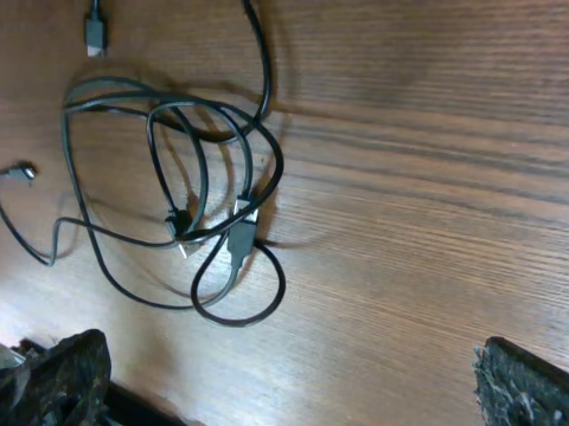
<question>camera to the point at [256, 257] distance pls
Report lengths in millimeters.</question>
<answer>Depth: 229 mm.</answer>
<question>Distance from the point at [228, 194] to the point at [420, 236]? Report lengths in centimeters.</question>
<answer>Around 10.6 cm, point to point.</answer>
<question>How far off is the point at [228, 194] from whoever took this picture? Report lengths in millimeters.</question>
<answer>Roughly 217 mm.</answer>
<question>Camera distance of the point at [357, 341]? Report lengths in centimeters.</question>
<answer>Somewhere near 21.9 cm.</answer>
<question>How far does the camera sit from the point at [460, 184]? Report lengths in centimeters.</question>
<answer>Its depth is about 14.8 cm.</answer>
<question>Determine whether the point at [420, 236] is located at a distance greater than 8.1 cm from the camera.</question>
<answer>Yes.</answer>
